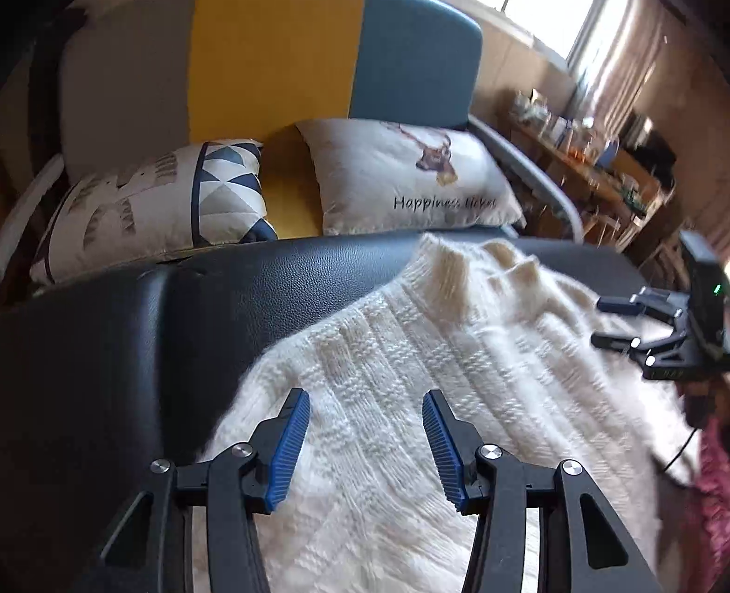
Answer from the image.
[request] Depth reading at the spot at pixel (333, 513)? Answer in cm. Number only.
[reply] 12.3
[request] What's the depth to the spot at pixel (506, 302)? Answer in cm. Number only.
[reply] 22.9
[request] distance from camera to the spot at pixel (243, 137)? Answer in cm. Number only.
[reply] 53.7
[request] Using depth, how far is the spot at pixel (416, 295) from the spot at pixel (488, 92)? Answer in cm. Number only.
[reply] 118.1
[request] how about the spot at pixel (591, 225), is it farther than 200 cm from the camera
True or false?
[reply] False.
